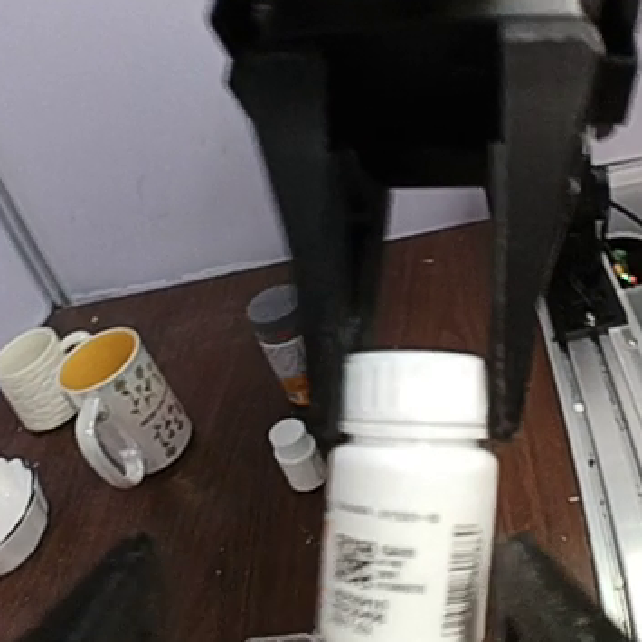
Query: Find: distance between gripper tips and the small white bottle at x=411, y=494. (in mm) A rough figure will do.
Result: around 19 mm
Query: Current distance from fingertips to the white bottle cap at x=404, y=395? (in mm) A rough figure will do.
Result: around 33 mm
